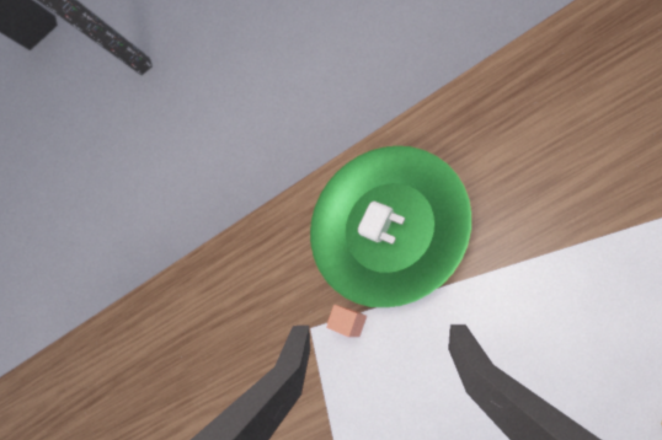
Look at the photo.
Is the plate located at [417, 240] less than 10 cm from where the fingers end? No
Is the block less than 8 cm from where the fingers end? No
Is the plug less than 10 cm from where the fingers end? No
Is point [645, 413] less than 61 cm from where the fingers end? Yes
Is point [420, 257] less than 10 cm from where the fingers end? No
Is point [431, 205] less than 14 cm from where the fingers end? No
